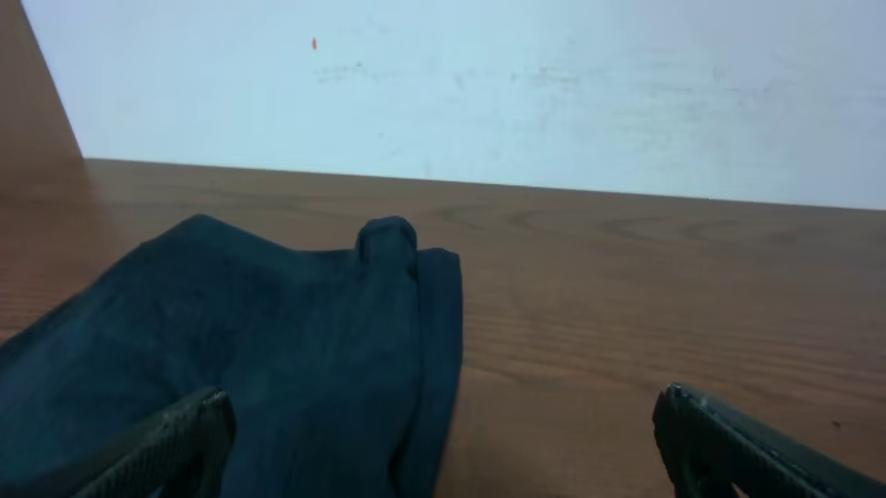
Prompt: Depth estimate for the garment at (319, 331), please.
Response: about 31.2 centimeters

Prompt: Find the left/right offset of the garment relative to the tips of the gripper.
Response: 8.7 centimeters to the left

